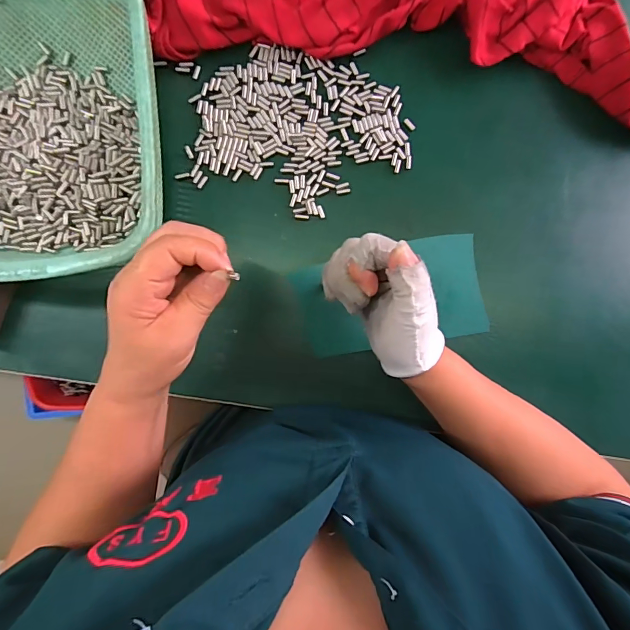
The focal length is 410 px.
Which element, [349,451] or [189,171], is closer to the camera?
[349,451]

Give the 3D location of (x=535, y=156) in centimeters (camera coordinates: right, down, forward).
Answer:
(22.5, -16.1, 38.7)

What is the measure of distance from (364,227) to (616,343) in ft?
0.967

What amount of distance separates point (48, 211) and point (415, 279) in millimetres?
345

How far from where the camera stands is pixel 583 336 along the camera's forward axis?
0.394 m

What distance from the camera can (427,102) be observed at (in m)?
0.396

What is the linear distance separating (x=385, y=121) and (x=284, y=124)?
0.100 m

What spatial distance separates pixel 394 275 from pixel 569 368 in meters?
0.262

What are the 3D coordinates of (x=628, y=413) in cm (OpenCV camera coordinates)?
(34.4, 10.7, 40.5)

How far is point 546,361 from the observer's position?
0.393 meters

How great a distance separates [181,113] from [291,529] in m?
0.389

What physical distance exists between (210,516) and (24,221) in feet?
1.119

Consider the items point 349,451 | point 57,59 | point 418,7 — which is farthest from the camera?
point 57,59

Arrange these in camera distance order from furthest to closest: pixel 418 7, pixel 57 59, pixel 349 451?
1. pixel 57 59
2. pixel 418 7
3. pixel 349 451

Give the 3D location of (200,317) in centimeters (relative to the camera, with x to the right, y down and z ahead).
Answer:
(-7.6, 0.1, 29.6)

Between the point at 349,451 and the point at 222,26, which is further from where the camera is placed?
the point at 222,26

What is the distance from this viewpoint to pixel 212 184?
41.9 cm

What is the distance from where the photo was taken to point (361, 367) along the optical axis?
40.7 centimetres

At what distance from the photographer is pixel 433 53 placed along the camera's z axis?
1.299 feet

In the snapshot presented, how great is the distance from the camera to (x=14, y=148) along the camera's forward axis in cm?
41.0

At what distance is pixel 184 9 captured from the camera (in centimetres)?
40.3

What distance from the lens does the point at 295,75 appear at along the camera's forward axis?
16.21 inches
